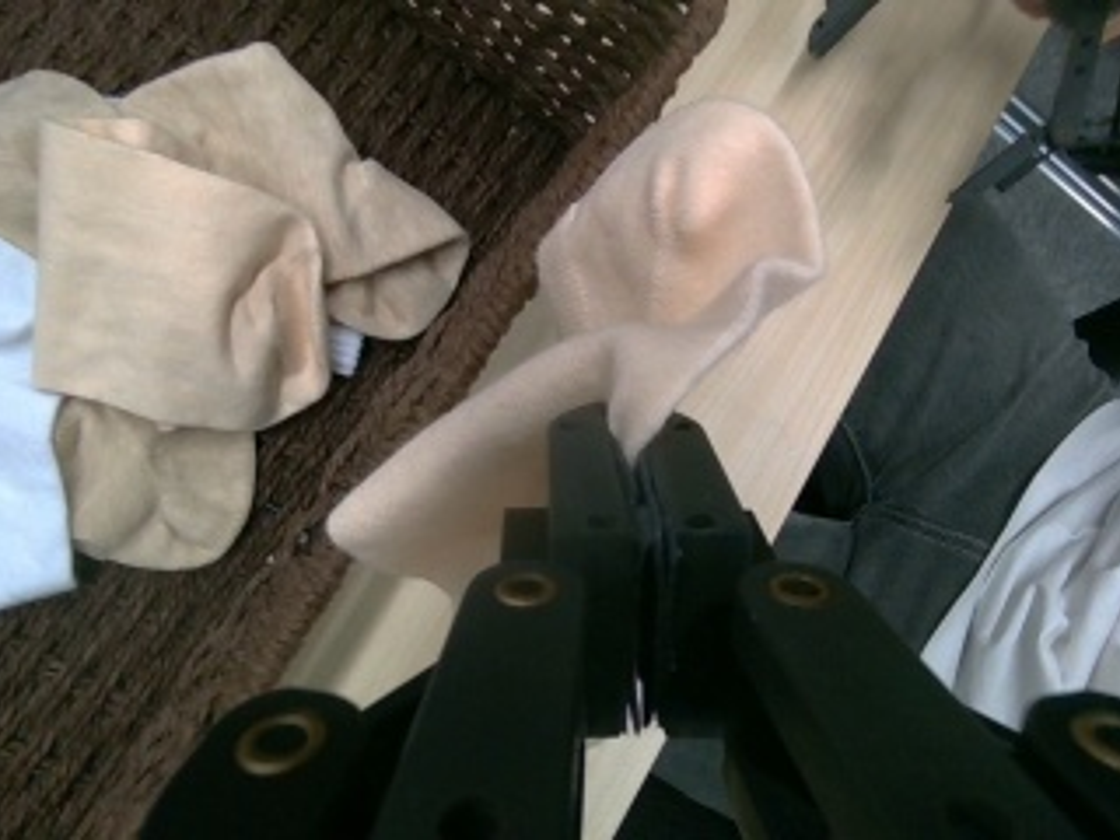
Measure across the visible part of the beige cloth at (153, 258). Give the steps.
Real size: about 12.9 cm
Edges: (36, 381), (312, 93)
Size in pixels = sqrt((312 - 36)^2 + (381 - 93)^2) = 399 px
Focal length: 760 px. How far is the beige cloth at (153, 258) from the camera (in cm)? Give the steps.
Distance from the camera = focal length * real size / size in pixels = 760 * 12.9 / 399 = 24.6 cm
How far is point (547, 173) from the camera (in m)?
0.31
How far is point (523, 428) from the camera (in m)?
0.13
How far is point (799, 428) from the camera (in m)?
0.34
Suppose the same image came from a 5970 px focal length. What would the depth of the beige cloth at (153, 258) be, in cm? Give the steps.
Distance from the camera = focal length * real size / size in pixels = 5970 * 12.9 / 399 = 193.0 cm
